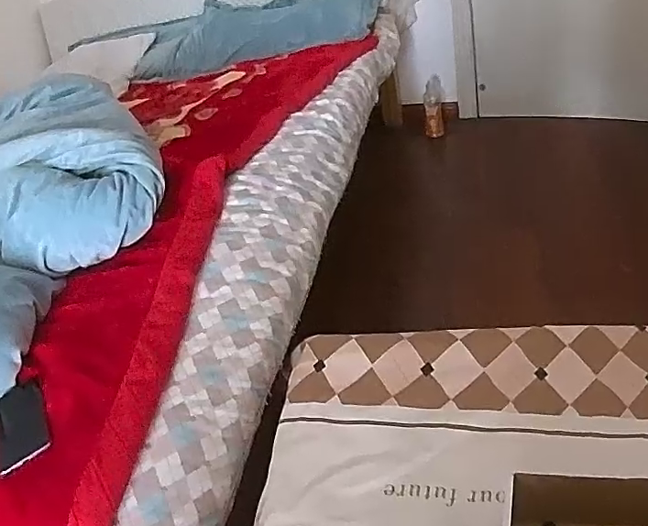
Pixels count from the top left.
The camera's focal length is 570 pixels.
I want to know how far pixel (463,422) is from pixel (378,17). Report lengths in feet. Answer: 5.6
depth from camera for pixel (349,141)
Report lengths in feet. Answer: 4.0
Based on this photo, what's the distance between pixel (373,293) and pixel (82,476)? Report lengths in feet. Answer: 3.4
